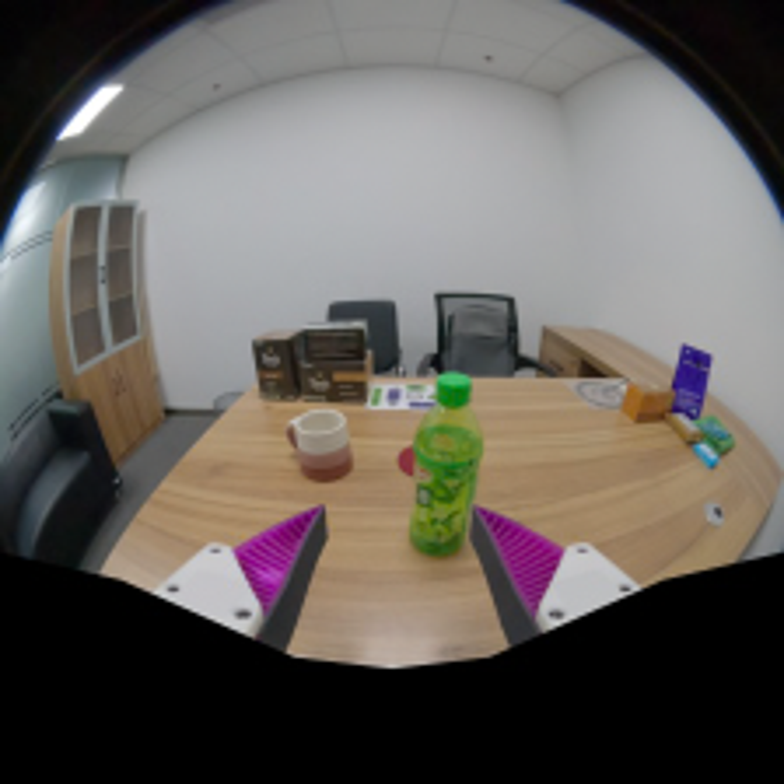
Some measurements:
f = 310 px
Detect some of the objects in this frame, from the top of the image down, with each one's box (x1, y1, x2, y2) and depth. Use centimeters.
black mesh office chair: [416, 294, 556, 378], 137.2 cm
black mesh office chair: [326, 301, 406, 374], 165.4 cm
dark brown box: [301, 318, 368, 364], 61.4 cm
wooden cabinet: [539, 326, 616, 378], 134.8 cm
dark brown box: [252, 329, 301, 399], 62.9 cm
dark brown box: [298, 350, 374, 402], 64.5 cm
green plastic bottle: [410, 374, 483, 556], 24.7 cm
orange box: [623, 382, 676, 424], 51.2 cm
white and pink mug: [287, 410, 354, 483], 40.3 cm

